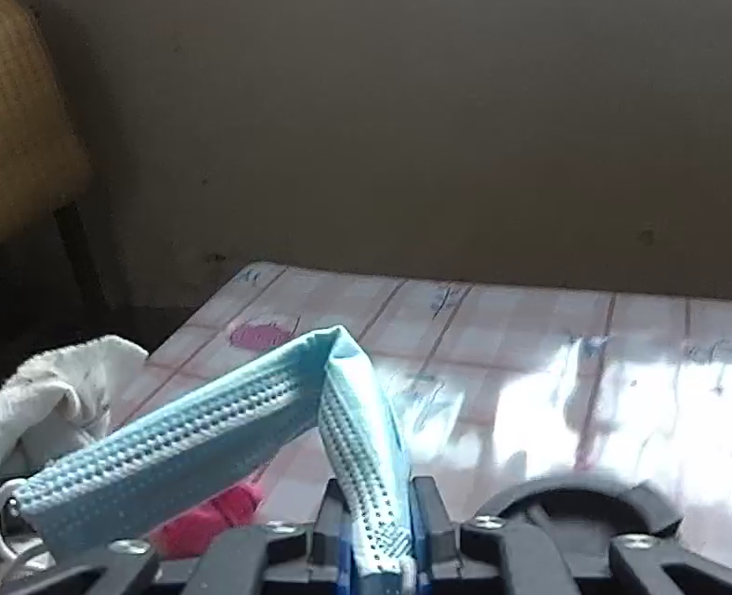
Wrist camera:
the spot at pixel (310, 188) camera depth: 115.5 centimetres
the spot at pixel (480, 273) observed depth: 114.4 centimetres
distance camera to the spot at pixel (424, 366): 49.1 centimetres
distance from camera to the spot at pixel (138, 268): 133.2 centimetres
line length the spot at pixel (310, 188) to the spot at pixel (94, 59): 47.6 centimetres
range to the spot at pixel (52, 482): 11.4 centimetres
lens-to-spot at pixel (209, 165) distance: 118.8 centimetres
